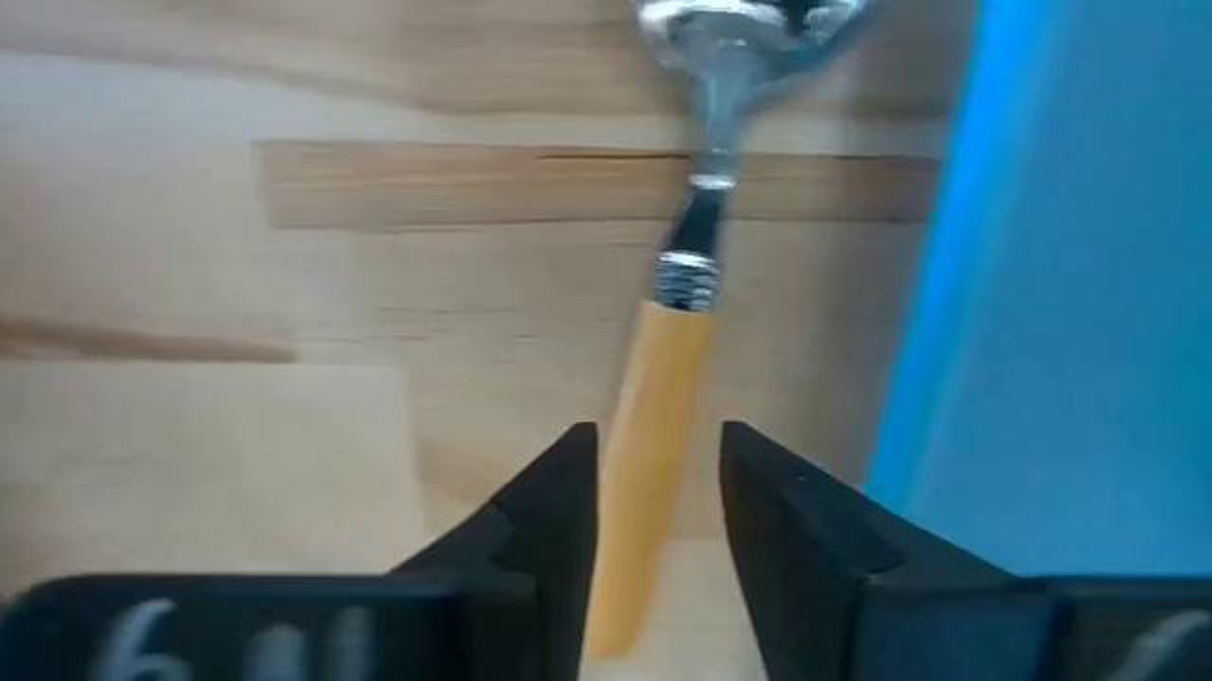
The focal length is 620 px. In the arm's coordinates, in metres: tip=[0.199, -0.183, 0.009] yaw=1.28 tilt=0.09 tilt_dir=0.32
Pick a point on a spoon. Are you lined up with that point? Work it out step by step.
Spoon: at (661, 360)
Where the gripper would land: (655, 402)
Error right in the picture ~ 0.001 m
Error up in the picture ~ 0.010 m
Picture right, in the arm's axes = (cos(yaw), sin(yaw)) = (cos(1.28), sin(1.28)) = (0.287, 0.958)
Picture up, in the arm's axes = (-sin(yaw), cos(yaw)) = (-0.958, 0.287)
Move = error right * picture right + error up * picture up = 0.001 * (0.287, 0.958) + 0.010 * (-0.958, 0.287) = (-0.009, 0.004) m
New position = tip + move = (0.199, -0.183) + (-0.009, 0.004) = (0.190, -0.179) m
Distance to move = sqrt((-0.009)**2 + 0.004**2) = 0.010 m
Lined up (within 0.02 m)? 0.010 < 0.02, so yes
